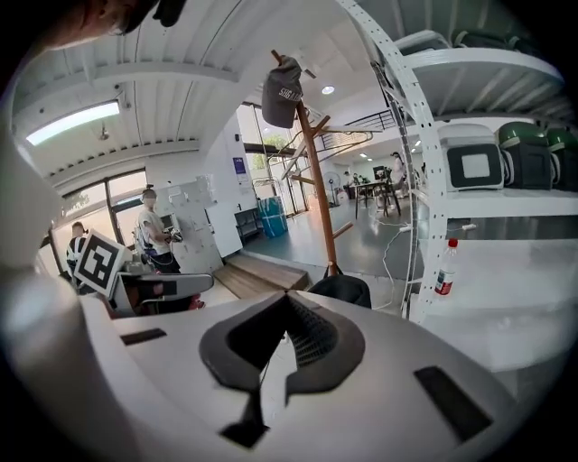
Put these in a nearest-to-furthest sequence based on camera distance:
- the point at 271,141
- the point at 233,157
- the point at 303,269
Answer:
the point at 303,269 → the point at 233,157 → the point at 271,141

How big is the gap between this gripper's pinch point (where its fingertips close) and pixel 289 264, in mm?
1779

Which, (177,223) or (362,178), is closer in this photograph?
(177,223)

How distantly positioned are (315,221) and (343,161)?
3078 millimetres

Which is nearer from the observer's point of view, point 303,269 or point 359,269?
point 359,269

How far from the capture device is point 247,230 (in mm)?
3260

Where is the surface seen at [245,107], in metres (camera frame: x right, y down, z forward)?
(-1.434, -3.903, 3.544)

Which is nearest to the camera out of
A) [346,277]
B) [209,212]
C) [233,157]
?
[346,277]

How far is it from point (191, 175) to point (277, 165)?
2.991m

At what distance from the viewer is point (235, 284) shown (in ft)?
6.067

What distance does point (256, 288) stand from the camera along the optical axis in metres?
1.657

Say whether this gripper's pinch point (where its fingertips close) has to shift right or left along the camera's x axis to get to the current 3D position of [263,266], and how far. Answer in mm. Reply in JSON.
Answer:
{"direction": "left", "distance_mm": 387}

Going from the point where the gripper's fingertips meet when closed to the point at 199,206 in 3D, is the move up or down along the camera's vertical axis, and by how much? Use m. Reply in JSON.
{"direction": "up", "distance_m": 0.434}

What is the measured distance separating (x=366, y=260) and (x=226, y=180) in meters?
3.166

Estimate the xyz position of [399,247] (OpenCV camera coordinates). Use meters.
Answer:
(1.307, 0.258, 1.335)

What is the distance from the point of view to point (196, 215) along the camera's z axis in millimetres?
2293

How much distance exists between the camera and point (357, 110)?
4.126 metres

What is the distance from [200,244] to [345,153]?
5608mm

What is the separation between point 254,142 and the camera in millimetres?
3808

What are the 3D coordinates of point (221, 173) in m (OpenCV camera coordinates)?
(-1.561, -1.218, 2.878)

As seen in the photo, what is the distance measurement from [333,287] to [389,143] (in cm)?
559.8

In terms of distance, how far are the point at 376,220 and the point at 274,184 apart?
320.1 centimetres

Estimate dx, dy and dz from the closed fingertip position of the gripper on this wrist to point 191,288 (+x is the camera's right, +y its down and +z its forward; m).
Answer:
(-0.129, 0.035, 0.051)

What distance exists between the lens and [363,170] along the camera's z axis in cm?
446.7

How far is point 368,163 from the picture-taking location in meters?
4.320

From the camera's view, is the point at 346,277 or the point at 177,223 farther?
the point at 177,223

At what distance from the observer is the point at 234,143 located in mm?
3182
